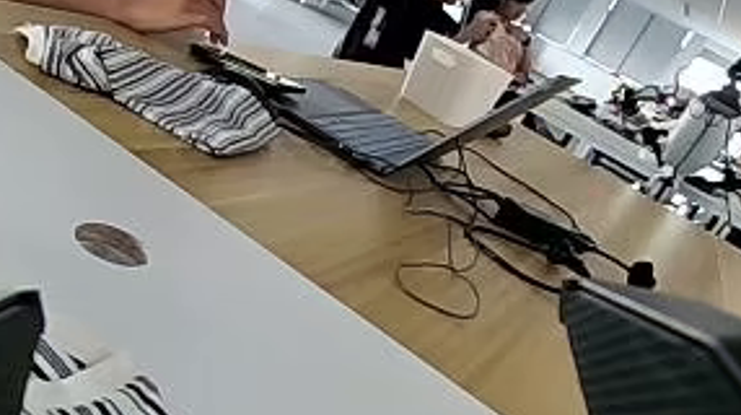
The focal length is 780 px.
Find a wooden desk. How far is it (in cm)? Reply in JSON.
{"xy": [493, 367], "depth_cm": 58.6}
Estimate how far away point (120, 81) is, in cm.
70.4
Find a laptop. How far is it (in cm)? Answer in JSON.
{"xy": [353, 128], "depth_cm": 95.8}
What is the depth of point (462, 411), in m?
0.451
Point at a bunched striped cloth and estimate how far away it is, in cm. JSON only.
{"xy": [148, 86], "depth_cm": 73.0}
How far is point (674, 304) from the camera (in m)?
0.082
